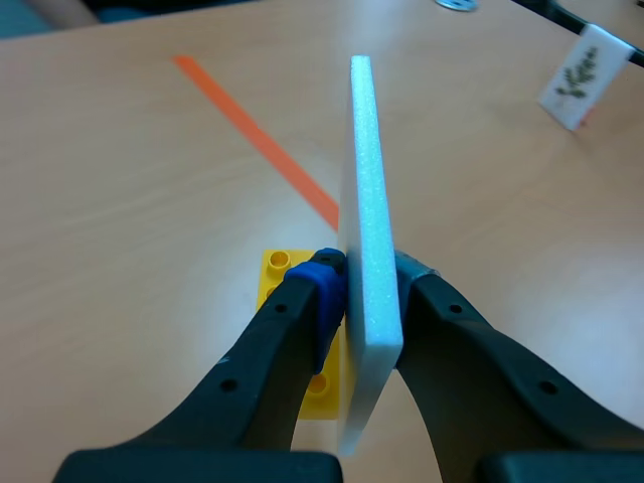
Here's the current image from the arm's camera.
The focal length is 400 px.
### Which is nearer to us in this shot, the card seen at [366, 200] or the many-leaflet sprig seen at [577, 85]?
The card, I think.

### Which is nearer to us in this shot, the spot at [108, 278] or the spot at [142, 396]?
The spot at [142, 396], I think.

### Which is nearer to us in this shot, the spot at [428, 383] or the spot at [16, 138]?
The spot at [428, 383], I think.

### Which is nearer to us in this shot, the spot at [384, 133] or the spot at [109, 325]?
The spot at [109, 325], I think.

### how far is it the many-leaflet sprig seen at [577, 85] to the card seen at [366, 200]
About 440 mm, straight-line.

### Based on this photo, what's the distance between the spot at [428, 383] and the spot at [100, 460]?
Estimated: 70 mm.

### Is the spot at [100, 460] more distant from the camera than 80 mm? (yes/no)
No.

